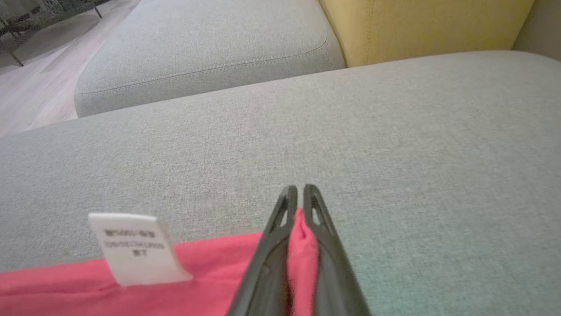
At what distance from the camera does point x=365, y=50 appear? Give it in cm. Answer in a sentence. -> Relative to the camera, point x=365, y=50 sits at a depth of 46.3 cm.
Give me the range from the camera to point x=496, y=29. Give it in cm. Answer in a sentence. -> The estimated depth of point x=496, y=29 from the camera is 41.3 cm.
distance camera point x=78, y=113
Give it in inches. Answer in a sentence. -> The depth of point x=78, y=113 is 20.9 in.
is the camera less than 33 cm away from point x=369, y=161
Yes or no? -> Yes.
